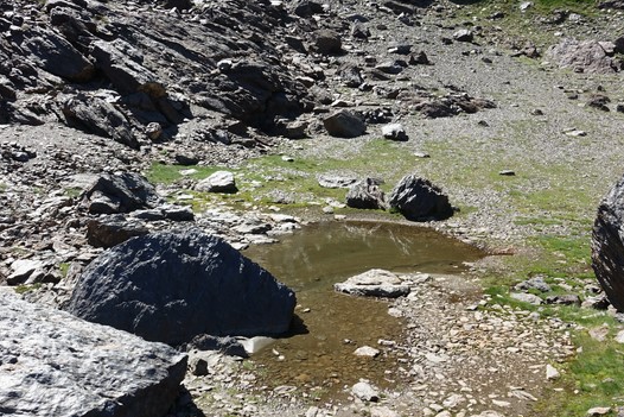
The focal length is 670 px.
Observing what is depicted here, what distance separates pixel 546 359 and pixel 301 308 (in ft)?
20.0

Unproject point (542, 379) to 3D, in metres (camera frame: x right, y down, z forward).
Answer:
(4.62, 3.41, 13.62)

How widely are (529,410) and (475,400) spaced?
3.21 ft

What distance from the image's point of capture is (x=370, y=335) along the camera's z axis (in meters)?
15.8

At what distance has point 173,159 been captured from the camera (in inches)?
1298

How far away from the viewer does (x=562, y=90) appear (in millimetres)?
50067

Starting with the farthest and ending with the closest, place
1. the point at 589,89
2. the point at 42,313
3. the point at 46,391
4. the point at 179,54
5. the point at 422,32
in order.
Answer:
the point at 422,32 → the point at 589,89 → the point at 179,54 → the point at 42,313 → the point at 46,391

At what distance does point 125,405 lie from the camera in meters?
11.1

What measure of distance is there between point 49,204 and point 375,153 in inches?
723

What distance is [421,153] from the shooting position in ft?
119

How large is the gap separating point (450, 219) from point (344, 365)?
13.4 metres

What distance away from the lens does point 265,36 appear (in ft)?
169

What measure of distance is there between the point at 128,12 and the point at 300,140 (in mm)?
15856

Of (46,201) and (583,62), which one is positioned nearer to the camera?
(46,201)

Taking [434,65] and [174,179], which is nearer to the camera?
[174,179]

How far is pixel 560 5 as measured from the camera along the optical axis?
6656 centimetres

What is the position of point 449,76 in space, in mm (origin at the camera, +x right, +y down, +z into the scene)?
(10777, -10379, 52353)

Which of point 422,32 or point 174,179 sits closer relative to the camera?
point 174,179

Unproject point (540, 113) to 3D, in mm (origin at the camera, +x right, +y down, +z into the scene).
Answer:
(15153, -6319, 44379)

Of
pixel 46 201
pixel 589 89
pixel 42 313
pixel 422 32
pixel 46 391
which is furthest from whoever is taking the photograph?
pixel 422 32

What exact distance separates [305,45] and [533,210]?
3178 centimetres

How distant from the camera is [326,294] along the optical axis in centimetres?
1863

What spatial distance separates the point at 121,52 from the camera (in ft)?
127
